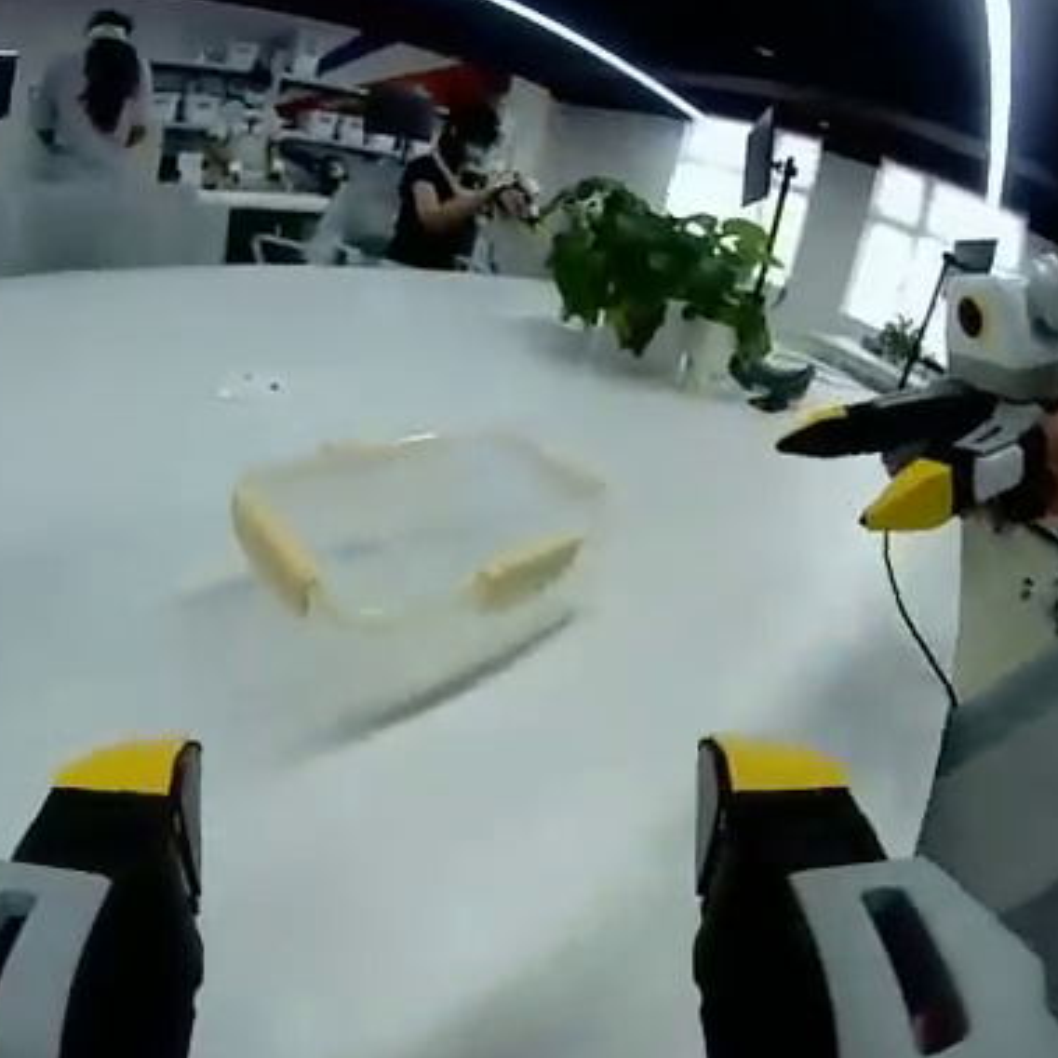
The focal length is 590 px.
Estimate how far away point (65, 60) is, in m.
1.488
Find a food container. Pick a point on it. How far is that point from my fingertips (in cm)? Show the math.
Where the fingertips would meet: pixel (464, 697), depth ≈ 12.4 cm
Food container: pixel (422, 556), depth ≈ 34.3 cm
Forward = object depth − fingertip depth = 34.3 − 12.4 = 21.9 cm
Right of the fingertips ≈ -2.9 cm
Down from the fingertips ≈ 0.1 cm
Distance = √(forward² + right² + down²) = √(21.9² + (-2.9)² + 0.1²) = 22.1 cm
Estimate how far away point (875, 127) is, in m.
3.742
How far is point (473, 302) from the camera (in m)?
1.059
